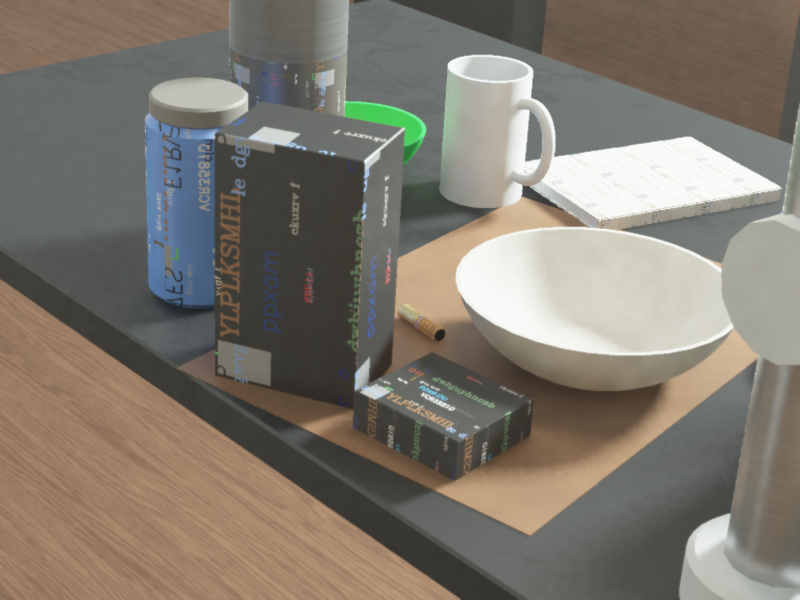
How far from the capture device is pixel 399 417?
94.4cm

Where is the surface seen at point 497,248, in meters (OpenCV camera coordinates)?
(0.069, -0.037, 1.109)

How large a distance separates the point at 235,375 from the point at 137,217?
0.905ft

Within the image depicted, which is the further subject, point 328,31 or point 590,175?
point 590,175

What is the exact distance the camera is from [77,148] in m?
1.37

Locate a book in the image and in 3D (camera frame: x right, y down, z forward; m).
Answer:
[650, 184], at (0.214, -0.099, 1.334)

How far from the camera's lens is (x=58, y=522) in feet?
7.76

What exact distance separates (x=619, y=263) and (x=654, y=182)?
22.8cm

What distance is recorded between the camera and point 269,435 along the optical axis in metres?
0.97

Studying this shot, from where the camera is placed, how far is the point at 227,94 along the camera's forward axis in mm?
1072

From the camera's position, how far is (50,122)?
1.43 metres

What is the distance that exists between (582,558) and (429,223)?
0.46m

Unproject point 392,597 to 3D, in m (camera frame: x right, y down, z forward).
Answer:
(-0.011, 0.428, 2.243)

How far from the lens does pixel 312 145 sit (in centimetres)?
93.9

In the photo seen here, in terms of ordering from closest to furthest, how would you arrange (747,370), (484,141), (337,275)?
(337,275), (747,370), (484,141)

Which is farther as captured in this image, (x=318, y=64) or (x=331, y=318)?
(x=318, y=64)

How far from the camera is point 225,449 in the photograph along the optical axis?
2.57 metres

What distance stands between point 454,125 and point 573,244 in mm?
197

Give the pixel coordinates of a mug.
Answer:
(490, 132)
